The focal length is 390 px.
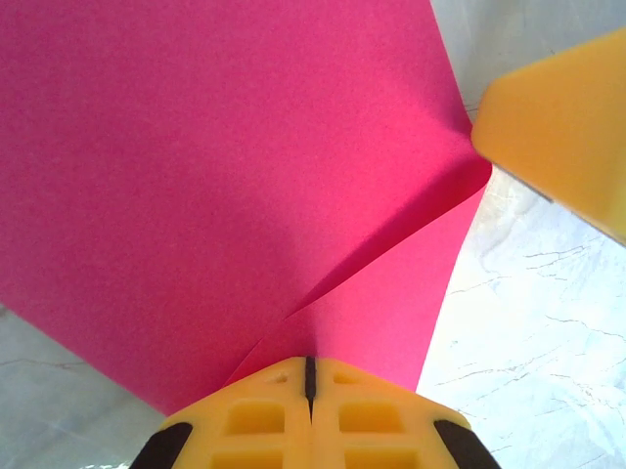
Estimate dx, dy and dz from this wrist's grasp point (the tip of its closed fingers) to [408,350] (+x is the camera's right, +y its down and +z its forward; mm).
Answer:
(28, -3, 15)

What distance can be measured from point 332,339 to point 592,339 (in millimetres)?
132

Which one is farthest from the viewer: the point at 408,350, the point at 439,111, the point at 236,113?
the point at 408,350

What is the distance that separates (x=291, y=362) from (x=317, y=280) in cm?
1.9

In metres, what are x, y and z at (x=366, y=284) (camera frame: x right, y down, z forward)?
(0.014, 0.012, 0.092)

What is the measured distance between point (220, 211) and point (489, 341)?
0.102 metres

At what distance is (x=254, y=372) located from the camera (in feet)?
0.278

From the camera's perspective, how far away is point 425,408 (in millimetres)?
67

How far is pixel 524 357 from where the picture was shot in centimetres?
13.8

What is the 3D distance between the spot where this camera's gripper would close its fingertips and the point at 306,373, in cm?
1.4

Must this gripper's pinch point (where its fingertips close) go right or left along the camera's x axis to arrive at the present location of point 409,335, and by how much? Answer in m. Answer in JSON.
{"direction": "right", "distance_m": 0.027}

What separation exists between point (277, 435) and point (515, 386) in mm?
119

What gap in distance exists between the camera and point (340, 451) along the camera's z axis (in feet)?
0.185

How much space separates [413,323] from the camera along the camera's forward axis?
105mm

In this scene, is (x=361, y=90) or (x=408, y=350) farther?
(x=408, y=350)

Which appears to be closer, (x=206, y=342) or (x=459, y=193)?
(x=206, y=342)

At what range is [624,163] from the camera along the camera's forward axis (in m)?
0.055

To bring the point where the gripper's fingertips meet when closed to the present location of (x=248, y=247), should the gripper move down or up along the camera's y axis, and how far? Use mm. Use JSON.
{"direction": "up", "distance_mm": 33}

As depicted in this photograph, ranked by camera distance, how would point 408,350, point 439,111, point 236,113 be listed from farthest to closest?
point 408,350, point 439,111, point 236,113

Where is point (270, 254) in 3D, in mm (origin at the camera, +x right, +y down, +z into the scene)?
(-7, 4, 76)

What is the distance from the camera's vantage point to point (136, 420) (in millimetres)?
78

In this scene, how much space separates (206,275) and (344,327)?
3.8 centimetres

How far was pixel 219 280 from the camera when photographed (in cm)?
7.3

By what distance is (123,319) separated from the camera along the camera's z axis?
0.221ft

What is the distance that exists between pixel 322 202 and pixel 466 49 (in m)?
0.048

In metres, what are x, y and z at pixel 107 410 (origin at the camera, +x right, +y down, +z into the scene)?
(-0.039, 0.034, 0.074)

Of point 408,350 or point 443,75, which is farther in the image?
point 408,350
